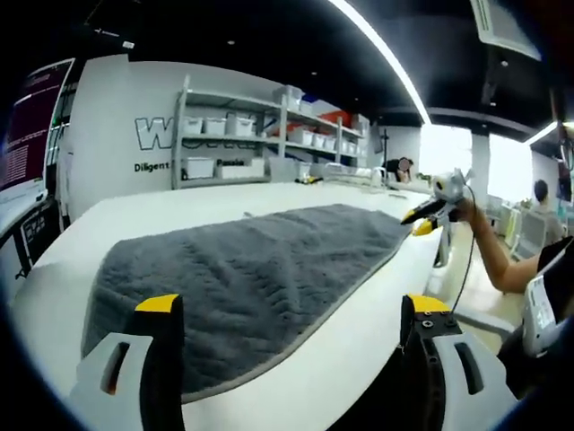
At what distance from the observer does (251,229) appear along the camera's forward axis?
15.60 inches

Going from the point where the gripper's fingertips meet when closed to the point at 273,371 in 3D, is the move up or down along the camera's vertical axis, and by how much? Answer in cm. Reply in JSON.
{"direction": "down", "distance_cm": 6.6}

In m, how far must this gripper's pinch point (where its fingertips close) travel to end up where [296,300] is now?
0.08

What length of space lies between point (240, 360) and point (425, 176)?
413.6 cm

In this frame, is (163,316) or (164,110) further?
(164,110)

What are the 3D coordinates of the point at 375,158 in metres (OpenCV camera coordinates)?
(2.526, -1.685, 5.147)

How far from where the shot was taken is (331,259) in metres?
0.28

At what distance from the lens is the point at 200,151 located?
2505mm

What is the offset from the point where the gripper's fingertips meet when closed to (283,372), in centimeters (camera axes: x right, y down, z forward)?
(-0.3, 6.7, -1.8)

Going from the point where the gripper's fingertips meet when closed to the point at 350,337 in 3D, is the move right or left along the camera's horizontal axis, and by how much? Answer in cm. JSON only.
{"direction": "right", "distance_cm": 5.6}

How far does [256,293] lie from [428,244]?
1.269 ft

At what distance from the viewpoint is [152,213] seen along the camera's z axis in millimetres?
483

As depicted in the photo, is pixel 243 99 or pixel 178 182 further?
pixel 243 99

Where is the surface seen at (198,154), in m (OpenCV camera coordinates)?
(-1.373, -0.888, 2.498)

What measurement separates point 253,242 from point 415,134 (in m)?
6.33

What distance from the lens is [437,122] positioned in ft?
12.56

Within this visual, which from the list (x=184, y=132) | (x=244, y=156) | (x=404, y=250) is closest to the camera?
(x=404, y=250)

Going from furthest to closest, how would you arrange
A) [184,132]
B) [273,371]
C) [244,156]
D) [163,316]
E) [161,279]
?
[244,156] > [184,132] > [161,279] > [273,371] > [163,316]

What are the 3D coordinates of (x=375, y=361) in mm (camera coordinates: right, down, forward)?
(69, 120, 110)

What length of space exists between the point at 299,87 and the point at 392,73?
6.444ft

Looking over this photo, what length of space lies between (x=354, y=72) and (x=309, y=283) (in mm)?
3816

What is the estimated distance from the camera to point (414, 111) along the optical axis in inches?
155.07

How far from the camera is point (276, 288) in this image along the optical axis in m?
0.21

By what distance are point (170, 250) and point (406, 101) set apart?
5.42m

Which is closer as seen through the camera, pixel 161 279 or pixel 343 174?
pixel 161 279

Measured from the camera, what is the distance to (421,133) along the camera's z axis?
4.45 metres

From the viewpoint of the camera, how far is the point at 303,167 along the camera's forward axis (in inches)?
127.55
